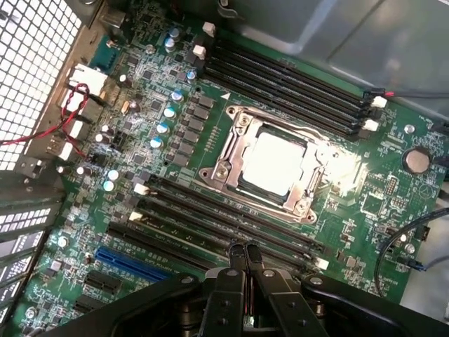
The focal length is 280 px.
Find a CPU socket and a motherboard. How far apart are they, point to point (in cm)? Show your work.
CPU socket: at (270, 166), depth ≈ 22.0 cm
Motherboard: at (205, 159), depth ≈ 22.5 cm
Offset in the image plane ≈ 5.3 cm
Depth offset = 22.5 - 22.0 = 0.5 cm
Distance = √(offset in the image plane² + depth offset²) = √(5.3² + 0.5²) = 5.3 cm
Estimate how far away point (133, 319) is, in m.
0.081
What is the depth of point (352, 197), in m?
0.228
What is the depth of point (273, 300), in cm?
8.6
